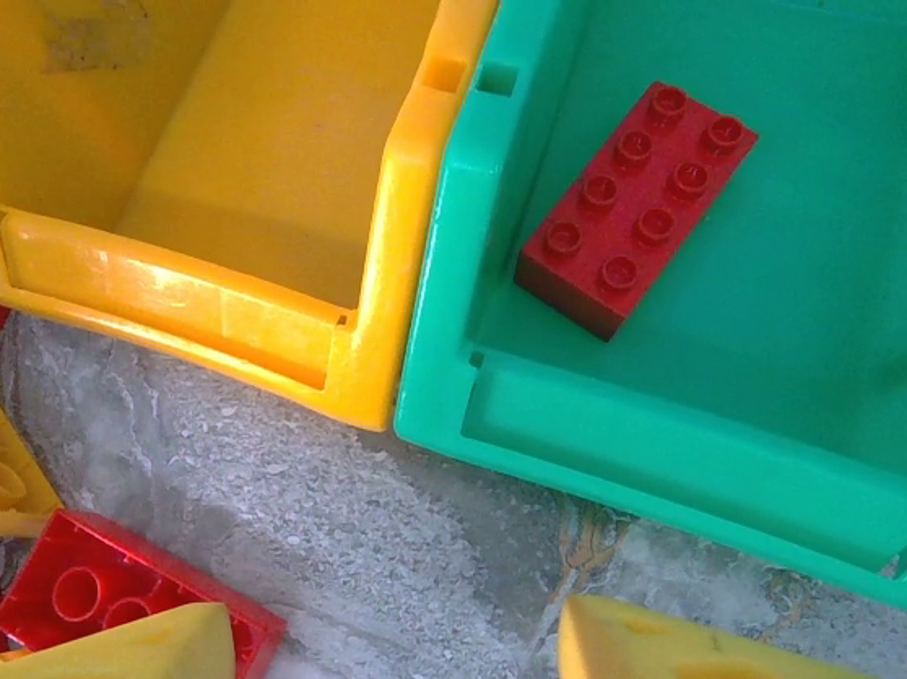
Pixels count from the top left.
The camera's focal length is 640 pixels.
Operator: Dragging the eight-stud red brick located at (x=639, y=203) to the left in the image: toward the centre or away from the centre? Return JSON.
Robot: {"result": "toward the centre"}
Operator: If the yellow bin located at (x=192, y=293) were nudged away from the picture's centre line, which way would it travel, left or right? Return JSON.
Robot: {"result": "left"}
